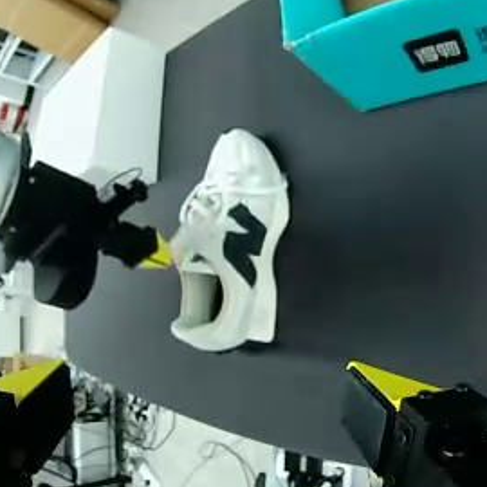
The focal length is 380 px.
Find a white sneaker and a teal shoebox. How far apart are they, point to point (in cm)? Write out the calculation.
White sneaker: at (233, 219), depth ≈ 45.3 cm
Teal shoebox: at (469, 15), depth ≈ 22.0 cm
Offset in the image plane ≈ 24.4 cm
Depth offset = 45.3 - 22.0 = 23.3 cm
Distance = √(offset in the image plane² + depth offset²) = √(24.4² + 23.3²) = 33.7 cm
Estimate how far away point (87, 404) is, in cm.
204.1
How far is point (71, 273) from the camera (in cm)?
28.5
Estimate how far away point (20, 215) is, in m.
0.277
